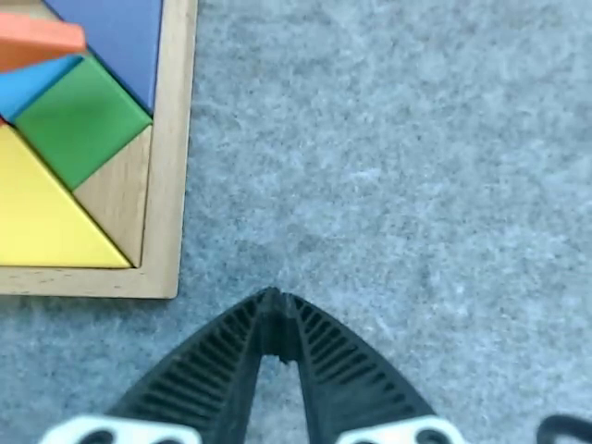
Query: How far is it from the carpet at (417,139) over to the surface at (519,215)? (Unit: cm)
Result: About 4.2 centimeters.
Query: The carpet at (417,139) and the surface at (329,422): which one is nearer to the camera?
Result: The surface at (329,422).
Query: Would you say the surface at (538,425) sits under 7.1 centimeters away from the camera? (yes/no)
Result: No.
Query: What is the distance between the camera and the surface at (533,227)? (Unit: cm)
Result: About 13.9 centimeters.
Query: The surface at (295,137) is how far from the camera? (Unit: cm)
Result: About 14.7 centimeters.
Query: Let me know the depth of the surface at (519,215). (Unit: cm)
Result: About 13.9 centimeters.
